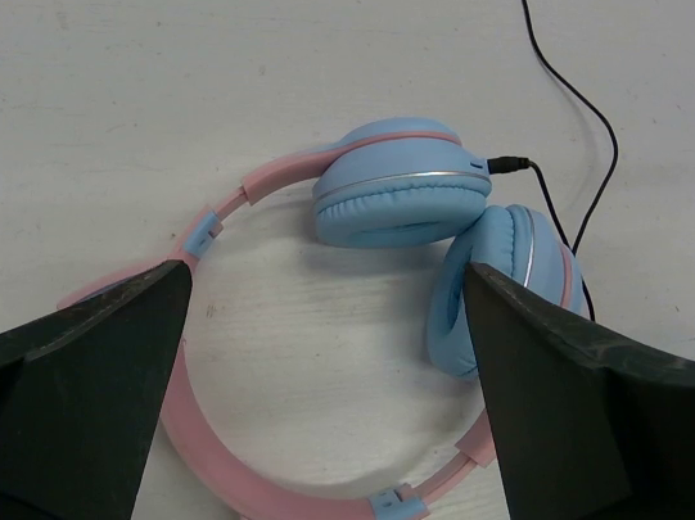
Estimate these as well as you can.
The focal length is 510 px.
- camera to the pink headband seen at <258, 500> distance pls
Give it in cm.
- Around 22 cm.
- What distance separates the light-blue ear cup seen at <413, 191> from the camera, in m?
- Around 0.22 m.
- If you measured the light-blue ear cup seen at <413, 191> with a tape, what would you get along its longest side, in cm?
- Around 8 cm.
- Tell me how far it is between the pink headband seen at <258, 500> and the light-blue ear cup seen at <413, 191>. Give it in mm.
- Around 151 mm.
